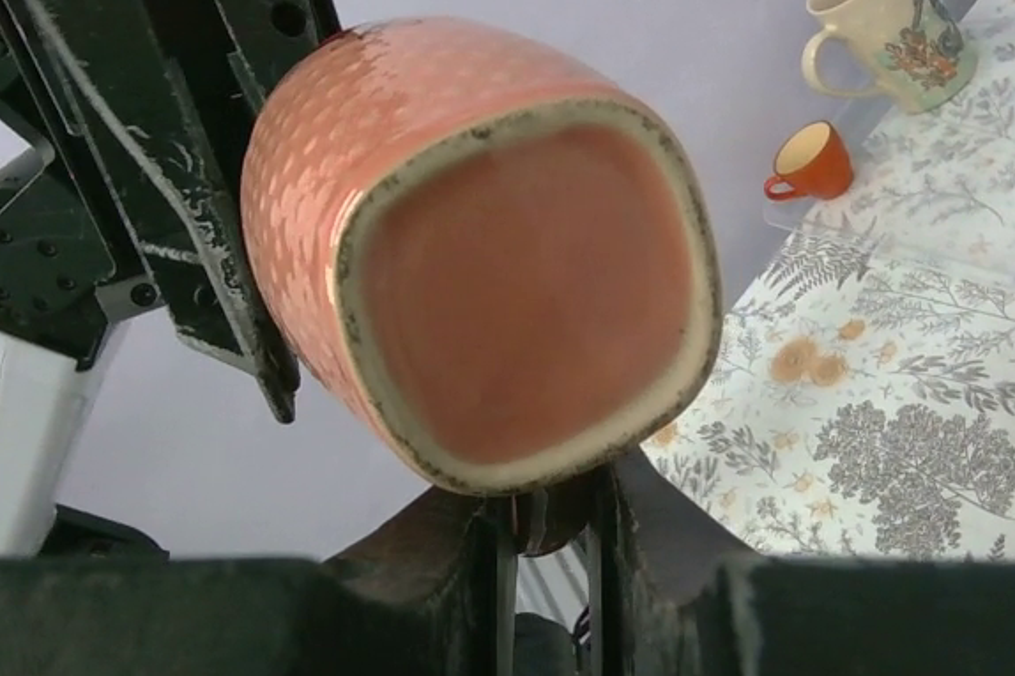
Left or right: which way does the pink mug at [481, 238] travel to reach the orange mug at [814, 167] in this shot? Right
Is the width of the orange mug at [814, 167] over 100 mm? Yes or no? No
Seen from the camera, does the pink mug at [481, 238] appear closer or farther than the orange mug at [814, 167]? Closer
